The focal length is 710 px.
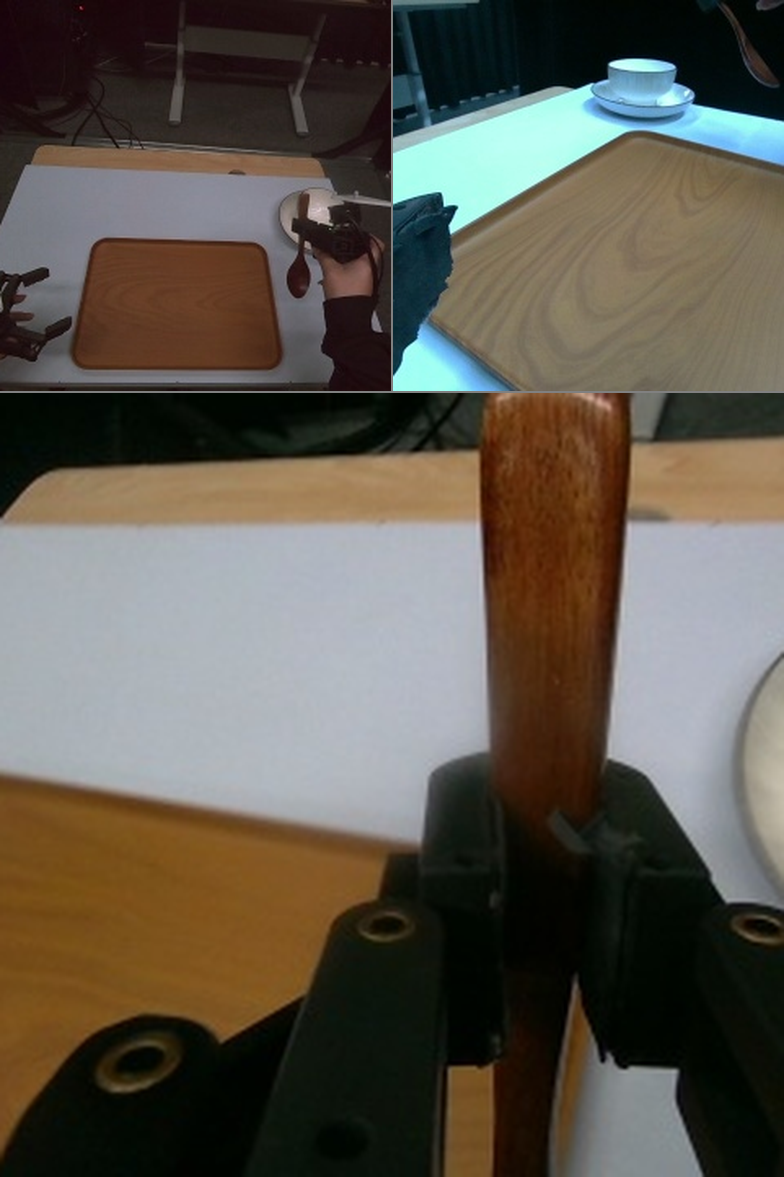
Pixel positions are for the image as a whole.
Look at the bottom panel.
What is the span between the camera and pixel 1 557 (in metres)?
0.577

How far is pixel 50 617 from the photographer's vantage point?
51.1 cm

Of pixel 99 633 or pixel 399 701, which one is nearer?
pixel 399 701

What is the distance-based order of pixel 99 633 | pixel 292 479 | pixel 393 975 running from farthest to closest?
pixel 292 479 > pixel 99 633 > pixel 393 975

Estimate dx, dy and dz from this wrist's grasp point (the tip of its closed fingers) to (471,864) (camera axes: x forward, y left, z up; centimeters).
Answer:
(-3.4, 1.1, -0.2)

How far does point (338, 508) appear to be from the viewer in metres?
0.514

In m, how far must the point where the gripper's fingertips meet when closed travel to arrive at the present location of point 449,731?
0.238

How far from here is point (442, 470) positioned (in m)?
0.499

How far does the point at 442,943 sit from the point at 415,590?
36.2cm

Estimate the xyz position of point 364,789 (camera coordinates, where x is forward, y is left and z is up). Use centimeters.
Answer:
(34.4, 1.2, -0.2)

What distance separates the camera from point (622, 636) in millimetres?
342

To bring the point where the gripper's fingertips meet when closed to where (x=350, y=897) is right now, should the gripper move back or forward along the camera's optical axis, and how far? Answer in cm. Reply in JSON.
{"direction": "forward", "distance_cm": 20.0}

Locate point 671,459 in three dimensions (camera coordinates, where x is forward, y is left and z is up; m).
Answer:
(0.431, -0.177, 0.206)

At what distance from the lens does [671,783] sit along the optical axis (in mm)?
293

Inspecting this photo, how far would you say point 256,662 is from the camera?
16.43 inches

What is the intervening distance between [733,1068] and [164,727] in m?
0.387

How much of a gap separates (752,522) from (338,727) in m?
0.243

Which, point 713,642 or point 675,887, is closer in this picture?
point 675,887

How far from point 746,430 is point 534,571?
1574mm

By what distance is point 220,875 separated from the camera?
0.342m

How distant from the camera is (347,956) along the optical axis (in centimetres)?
6.7

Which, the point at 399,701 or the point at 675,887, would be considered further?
the point at 399,701

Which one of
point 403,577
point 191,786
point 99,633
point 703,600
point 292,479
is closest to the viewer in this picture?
point 703,600

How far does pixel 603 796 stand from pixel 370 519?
0.449m

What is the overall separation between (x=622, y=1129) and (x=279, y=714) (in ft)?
0.850

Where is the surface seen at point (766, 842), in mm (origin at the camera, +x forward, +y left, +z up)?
(246, -136, -21)

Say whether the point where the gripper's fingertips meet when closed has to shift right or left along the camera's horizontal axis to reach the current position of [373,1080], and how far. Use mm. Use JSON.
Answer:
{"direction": "left", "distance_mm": 21}
